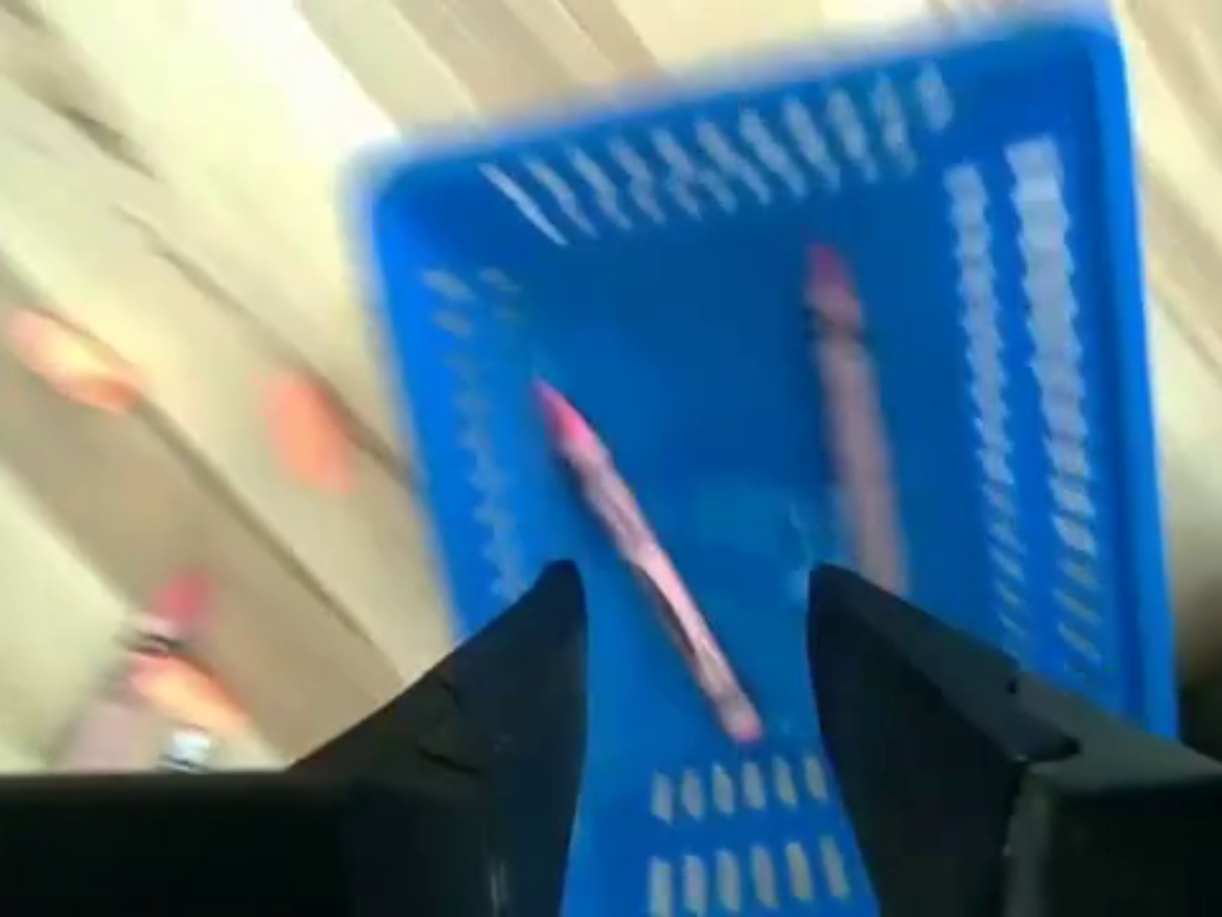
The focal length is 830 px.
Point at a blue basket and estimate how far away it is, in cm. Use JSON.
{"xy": [596, 238], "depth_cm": 16.6}
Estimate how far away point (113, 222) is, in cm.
18.8
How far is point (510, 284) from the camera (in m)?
0.18
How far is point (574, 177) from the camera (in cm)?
13.9
